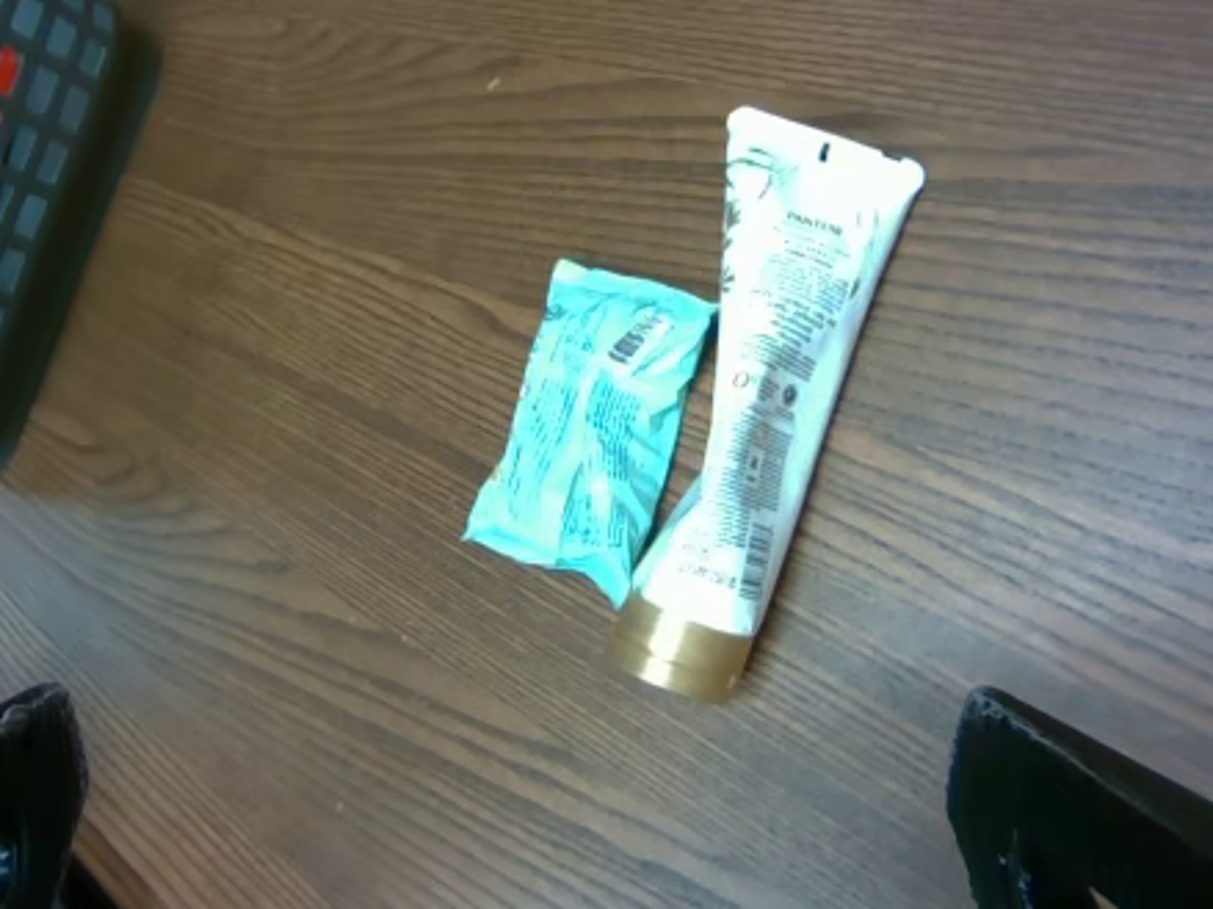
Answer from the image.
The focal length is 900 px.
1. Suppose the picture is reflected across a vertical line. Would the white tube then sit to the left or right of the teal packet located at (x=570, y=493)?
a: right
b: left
b
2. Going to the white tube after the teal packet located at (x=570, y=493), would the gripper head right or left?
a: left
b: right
b
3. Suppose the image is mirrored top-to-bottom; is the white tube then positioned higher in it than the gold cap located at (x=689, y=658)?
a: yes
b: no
b
